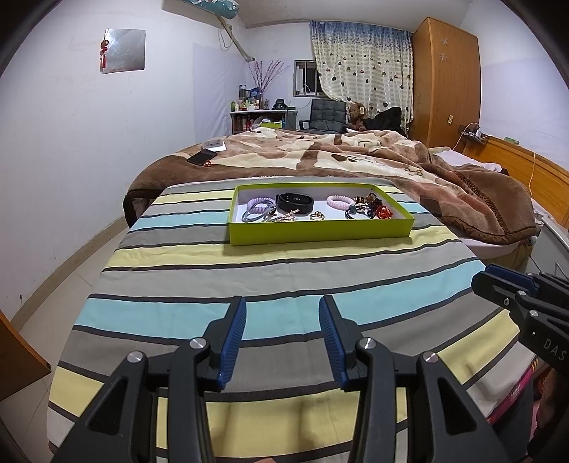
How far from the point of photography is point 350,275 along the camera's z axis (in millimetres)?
241

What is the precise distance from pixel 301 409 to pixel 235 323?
0.301 feet

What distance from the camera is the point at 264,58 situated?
2.136 meters

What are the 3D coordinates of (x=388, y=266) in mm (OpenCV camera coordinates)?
(135, 28, 253)

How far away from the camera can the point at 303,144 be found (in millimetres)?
1152

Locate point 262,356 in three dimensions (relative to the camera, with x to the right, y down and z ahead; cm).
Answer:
(-1.5, 9.0, 16.0)

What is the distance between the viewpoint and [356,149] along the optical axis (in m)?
1.141

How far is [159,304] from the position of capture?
0.652ft

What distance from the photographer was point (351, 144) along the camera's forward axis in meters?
1.257

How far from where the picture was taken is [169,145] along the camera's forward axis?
1581 mm

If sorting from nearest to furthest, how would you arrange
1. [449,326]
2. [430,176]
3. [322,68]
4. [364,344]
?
[364,344], [449,326], [430,176], [322,68]

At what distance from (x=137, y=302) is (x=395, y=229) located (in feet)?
1.169

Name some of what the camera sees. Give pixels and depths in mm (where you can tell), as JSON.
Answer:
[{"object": "wooden wardrobe", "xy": [445, 86]}, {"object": "lime green tray", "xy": [320, 232], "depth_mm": 287}, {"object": "black band", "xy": [294, 203]}, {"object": "pink coil tie", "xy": [340, 202]}, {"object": "striped tablecloth", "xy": [270, 271], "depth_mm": 247}, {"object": "brown blanket", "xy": [356, 157]}]

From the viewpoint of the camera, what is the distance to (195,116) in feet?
5.834

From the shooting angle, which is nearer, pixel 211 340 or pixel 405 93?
pixel 211 340

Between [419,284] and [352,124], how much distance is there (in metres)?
2.575

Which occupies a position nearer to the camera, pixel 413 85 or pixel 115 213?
pixel 115 213

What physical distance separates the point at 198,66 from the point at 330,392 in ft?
8.155
